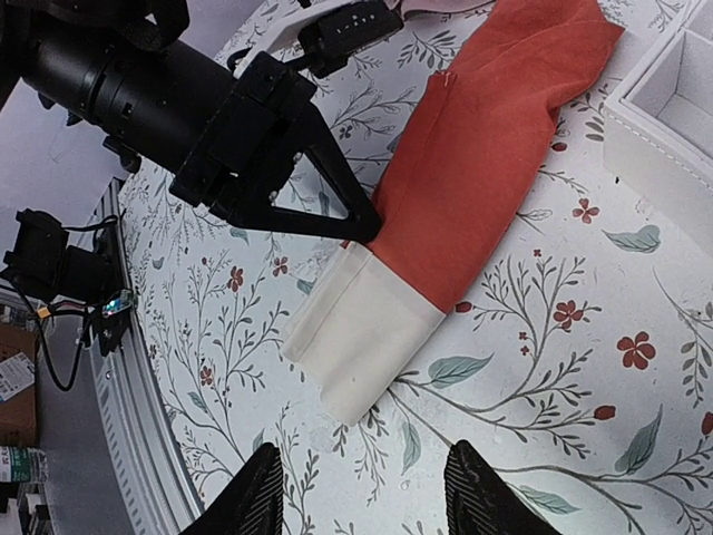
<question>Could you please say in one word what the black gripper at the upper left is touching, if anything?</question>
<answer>Fabric</answer>
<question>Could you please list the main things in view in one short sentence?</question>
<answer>There are black gripper parts, a red and cream piece of fabric, a white box and a surface with a floral pattern.</answer>
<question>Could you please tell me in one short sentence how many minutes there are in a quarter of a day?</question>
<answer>There are 360 minutes in a quarter of a day.</answer>
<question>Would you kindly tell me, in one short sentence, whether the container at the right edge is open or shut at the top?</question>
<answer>The container at the right edge is open at the top.</answer>
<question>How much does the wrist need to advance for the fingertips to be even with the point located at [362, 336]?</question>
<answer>roughly 9.5 cm</answer>
